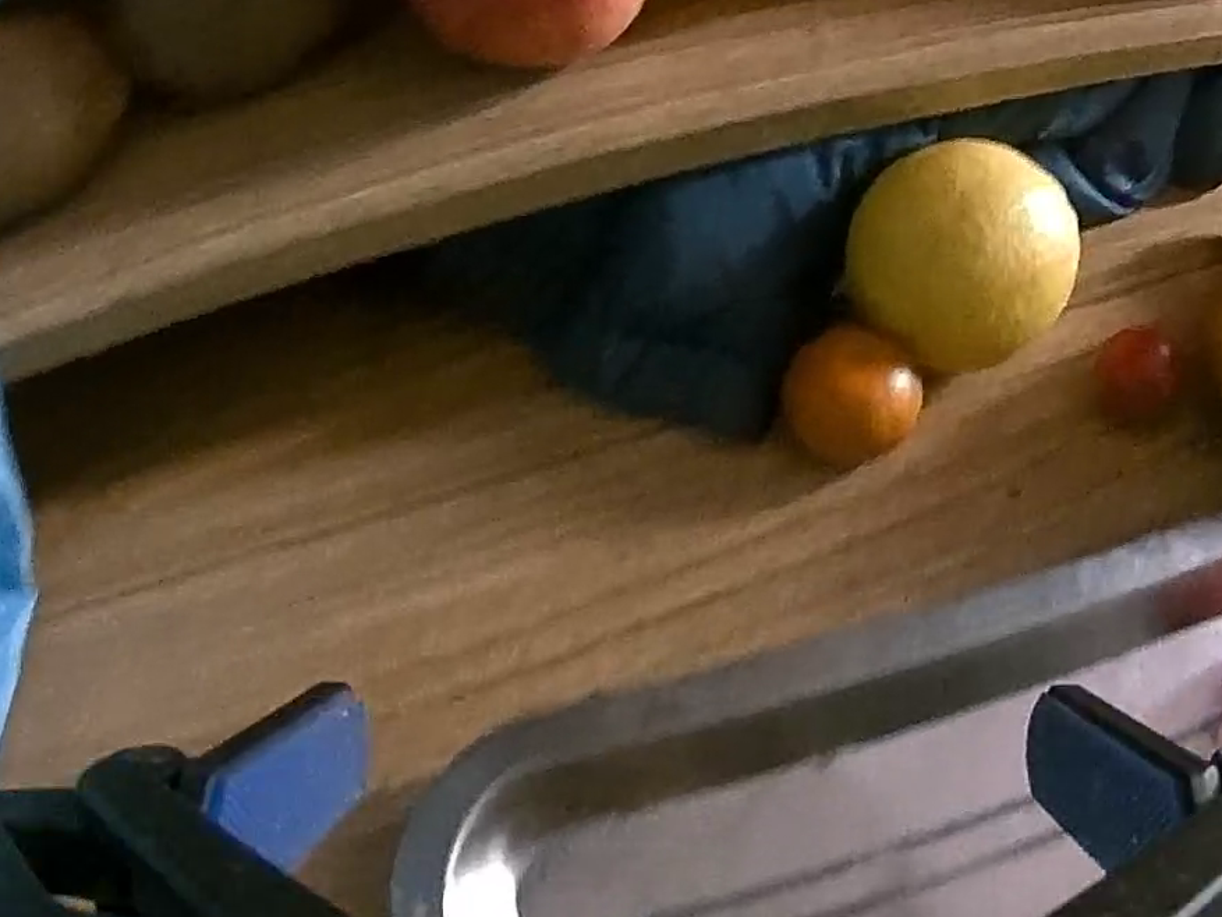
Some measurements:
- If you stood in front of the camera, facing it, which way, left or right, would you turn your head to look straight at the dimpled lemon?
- Left
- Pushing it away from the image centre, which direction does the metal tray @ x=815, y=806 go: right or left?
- Right
